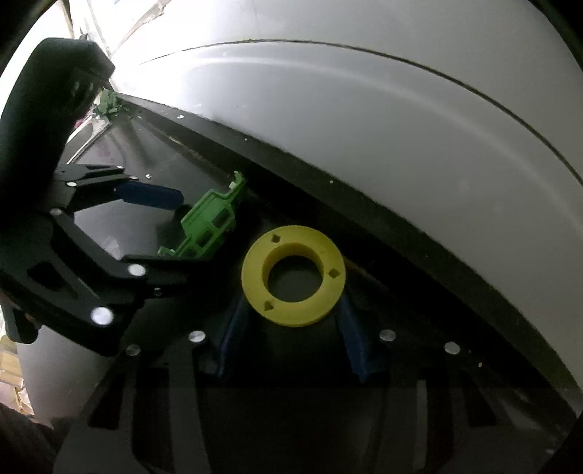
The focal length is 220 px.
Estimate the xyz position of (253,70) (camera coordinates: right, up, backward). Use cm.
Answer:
(-2.3, 9.8, -10.1)

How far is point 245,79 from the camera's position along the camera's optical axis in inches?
4.36

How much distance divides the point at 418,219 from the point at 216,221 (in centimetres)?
12.2

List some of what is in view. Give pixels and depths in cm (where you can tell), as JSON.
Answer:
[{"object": "black desk", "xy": [383, 263]}, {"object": "yellow spool", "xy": [293, 275], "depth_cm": 13.3}, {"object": "white wall", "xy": [364, 128], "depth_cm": 8.9}]

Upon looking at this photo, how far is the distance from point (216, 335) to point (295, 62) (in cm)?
12.6

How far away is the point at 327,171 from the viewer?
0.13 metres

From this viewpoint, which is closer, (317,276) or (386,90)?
(386,90)

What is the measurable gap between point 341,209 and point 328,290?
0.147 feet

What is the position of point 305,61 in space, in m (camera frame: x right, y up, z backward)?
(0.006, 0.081, -0.077)

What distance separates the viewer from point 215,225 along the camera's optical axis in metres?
0.14

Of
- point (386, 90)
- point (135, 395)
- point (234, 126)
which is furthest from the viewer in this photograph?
point (234, 126)

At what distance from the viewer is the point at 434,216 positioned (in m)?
0.10

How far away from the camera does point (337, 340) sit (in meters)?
0.11

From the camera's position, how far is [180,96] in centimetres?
18.7

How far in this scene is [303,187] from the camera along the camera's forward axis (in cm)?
13.1

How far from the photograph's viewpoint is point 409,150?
0.08m

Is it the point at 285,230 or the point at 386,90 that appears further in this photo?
the point at 285,230

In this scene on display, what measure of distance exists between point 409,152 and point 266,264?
9.4 centimetres
